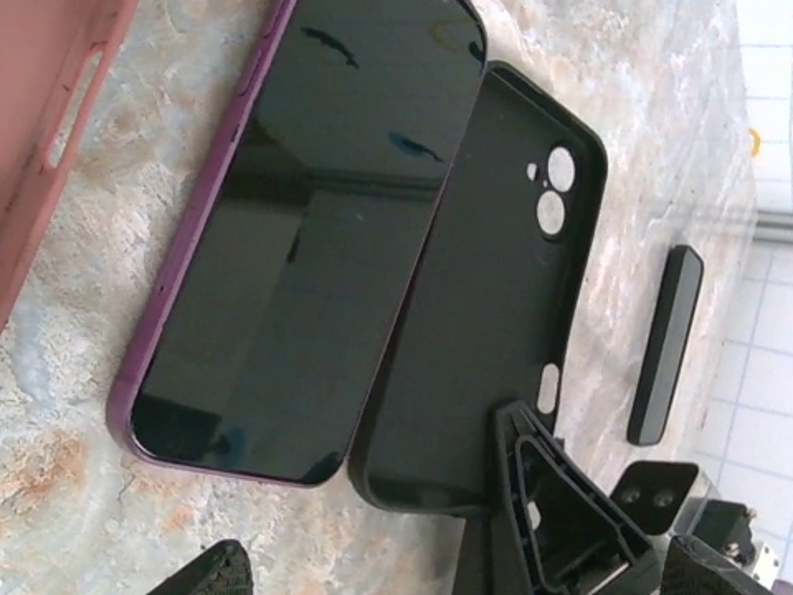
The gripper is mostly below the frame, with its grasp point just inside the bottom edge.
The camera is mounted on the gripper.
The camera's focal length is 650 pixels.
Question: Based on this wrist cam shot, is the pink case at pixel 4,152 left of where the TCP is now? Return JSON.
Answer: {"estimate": true}

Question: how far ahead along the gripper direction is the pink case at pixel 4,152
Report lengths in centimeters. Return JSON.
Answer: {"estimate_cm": 3.6}

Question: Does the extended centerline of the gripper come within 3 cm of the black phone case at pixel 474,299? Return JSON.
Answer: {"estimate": true}

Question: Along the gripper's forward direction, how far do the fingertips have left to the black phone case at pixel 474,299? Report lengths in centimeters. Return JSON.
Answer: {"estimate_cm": 14.0}

